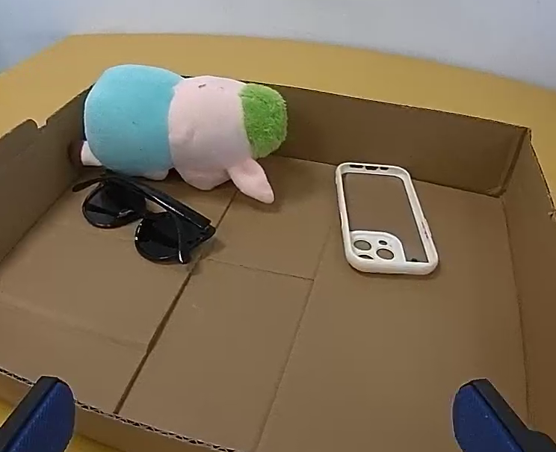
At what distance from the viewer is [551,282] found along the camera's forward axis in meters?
0.272

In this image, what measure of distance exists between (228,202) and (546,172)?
39.5cm

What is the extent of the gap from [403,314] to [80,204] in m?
0.301

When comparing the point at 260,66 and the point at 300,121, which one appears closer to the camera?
the point at 300,121

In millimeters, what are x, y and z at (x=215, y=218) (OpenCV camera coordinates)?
(-54, -7, 394)

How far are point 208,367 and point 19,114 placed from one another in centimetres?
52.6

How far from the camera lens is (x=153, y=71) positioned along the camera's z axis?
1.250 feet

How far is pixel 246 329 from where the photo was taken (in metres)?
0.303

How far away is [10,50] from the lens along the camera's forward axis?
0.993m

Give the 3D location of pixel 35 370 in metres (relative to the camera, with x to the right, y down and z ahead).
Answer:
(-0.161, 0.095, 0.265)

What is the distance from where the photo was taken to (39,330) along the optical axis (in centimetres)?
29.0

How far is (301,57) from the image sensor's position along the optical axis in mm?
770

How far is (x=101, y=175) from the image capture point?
0.404 metres

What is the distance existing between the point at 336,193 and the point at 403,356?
0.184m

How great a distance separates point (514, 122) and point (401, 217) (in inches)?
14.10

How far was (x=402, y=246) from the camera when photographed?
1.192 ft

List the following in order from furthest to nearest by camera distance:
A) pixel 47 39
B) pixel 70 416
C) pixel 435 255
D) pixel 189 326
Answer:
pixel 47 39, pixel 435 255, pixel 189 326, pixel 70 416

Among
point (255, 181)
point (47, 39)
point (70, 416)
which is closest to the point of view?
point (70, 416)

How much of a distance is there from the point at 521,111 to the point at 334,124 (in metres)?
0.404

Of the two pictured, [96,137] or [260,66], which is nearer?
[96,137]

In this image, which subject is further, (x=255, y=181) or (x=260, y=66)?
(x=260, y=66)

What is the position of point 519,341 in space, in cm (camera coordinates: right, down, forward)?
(17.7, 8.2, 29.7)

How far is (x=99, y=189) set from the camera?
404mm
